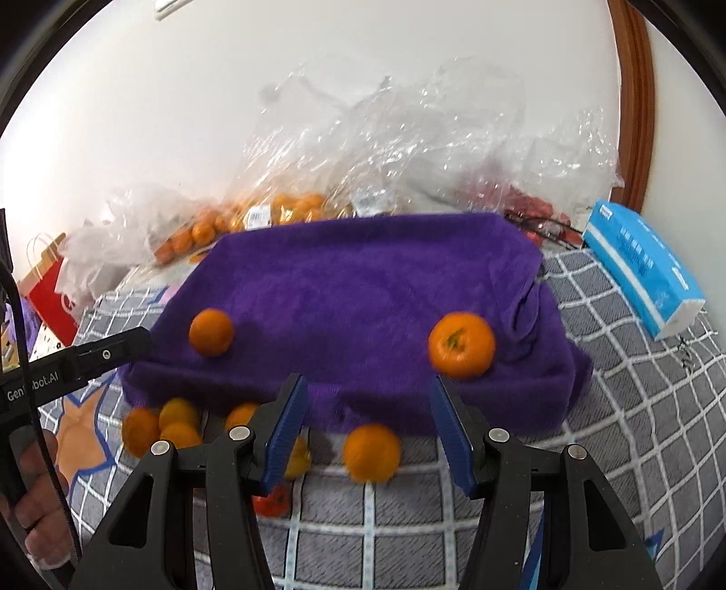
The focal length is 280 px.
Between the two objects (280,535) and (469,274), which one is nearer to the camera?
(280,535)

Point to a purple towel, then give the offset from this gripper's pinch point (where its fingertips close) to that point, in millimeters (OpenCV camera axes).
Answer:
(363, 290), offset (-6, -53, 121)

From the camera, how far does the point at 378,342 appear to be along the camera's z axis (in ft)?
0.675

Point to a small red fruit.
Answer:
(272, 499)

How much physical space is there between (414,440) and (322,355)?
9.1 cm

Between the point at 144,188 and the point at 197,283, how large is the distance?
202 mm

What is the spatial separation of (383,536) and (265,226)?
0.367 m

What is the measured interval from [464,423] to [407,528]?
0.290 ft

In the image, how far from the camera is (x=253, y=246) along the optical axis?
30.5 cm

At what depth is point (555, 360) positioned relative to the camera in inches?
5.63

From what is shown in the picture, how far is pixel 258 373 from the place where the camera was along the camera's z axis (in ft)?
0.647

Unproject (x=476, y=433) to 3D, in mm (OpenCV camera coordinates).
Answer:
(32, 37, 72)

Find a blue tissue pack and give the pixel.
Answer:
(644, 268)

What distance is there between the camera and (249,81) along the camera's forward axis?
0.983 feet

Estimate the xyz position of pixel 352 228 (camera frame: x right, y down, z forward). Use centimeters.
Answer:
(-1.7, -8.6, 29.3)

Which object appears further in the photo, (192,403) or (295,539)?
(192,403)

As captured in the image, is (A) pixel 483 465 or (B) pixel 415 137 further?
(B) pixel 415 137

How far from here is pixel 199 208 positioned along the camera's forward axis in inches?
14.68

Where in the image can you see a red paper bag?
[49,290]

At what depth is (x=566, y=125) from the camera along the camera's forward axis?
0.269m

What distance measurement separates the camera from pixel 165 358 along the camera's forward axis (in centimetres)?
19.4
